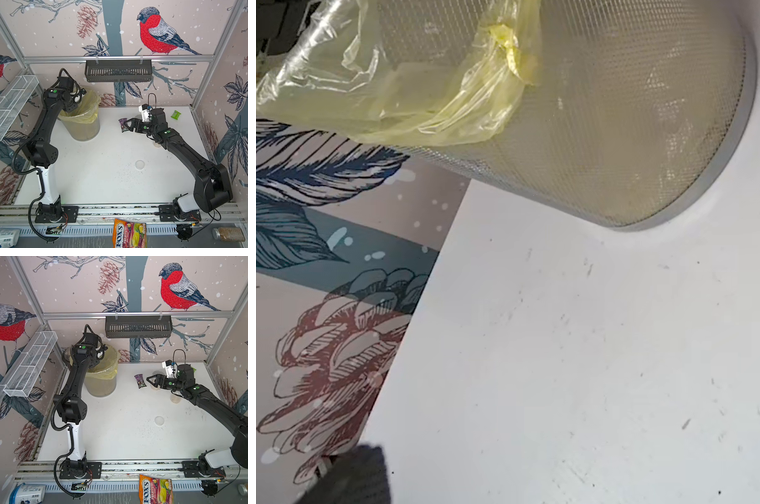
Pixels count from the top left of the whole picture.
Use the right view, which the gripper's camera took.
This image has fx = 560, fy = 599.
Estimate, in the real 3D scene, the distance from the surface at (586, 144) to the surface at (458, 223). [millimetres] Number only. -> 383
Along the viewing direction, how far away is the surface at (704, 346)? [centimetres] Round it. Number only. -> 38
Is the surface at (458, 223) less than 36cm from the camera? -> no
